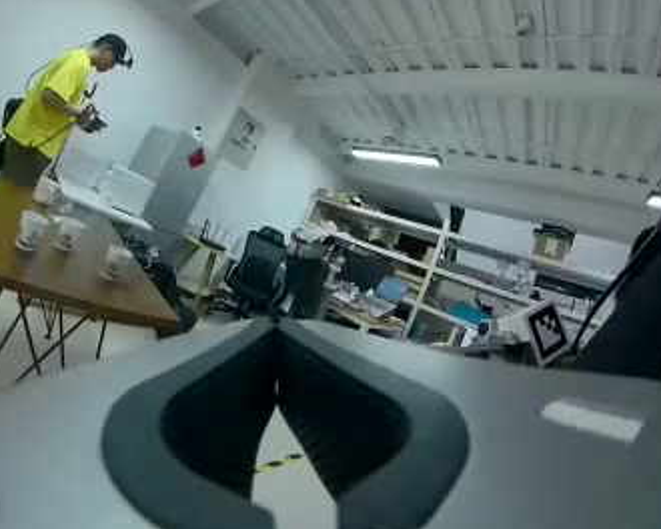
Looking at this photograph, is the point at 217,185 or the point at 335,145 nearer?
the point at 217,185

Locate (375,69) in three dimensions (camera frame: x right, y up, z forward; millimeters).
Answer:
(513, 1852, 2533)

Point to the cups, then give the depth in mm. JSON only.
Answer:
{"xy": [69, 237], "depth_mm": 704}

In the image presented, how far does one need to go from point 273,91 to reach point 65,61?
7.877 feet

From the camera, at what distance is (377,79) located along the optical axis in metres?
2.53

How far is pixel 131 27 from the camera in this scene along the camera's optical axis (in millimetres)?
1720

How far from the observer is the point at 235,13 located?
7.223 feet

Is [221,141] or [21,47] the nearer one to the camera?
[21,47]

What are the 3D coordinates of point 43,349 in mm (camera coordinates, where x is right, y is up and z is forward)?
(-1410, -562, 1185)

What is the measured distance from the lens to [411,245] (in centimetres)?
498.6

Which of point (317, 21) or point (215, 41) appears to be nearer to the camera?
point (317, 21)

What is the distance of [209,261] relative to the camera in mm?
2764

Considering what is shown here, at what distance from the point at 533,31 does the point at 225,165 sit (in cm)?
299.3

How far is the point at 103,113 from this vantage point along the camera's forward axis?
1907mm

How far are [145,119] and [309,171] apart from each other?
238.5 centimetres

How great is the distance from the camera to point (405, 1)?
62.77 inches

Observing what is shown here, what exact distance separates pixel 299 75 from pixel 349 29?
4.039 ft

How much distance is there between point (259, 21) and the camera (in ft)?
7.42
